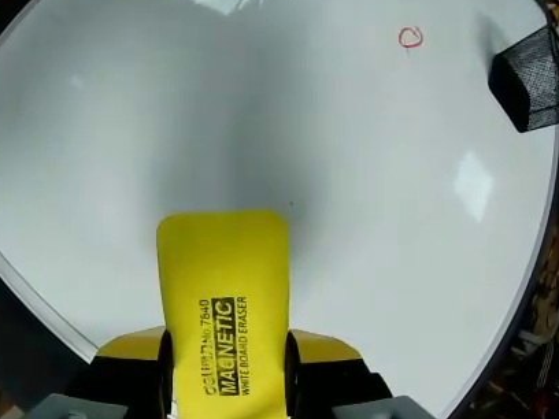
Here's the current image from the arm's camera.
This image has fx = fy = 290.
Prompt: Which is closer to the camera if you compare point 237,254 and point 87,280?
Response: point 237,254

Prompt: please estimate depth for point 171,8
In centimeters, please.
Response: 16.9

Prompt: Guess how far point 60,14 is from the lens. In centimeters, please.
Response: 15.0

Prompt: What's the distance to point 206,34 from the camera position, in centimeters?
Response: 17.3

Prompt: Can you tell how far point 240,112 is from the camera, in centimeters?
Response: 17.6

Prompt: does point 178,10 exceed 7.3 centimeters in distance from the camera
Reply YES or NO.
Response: YES

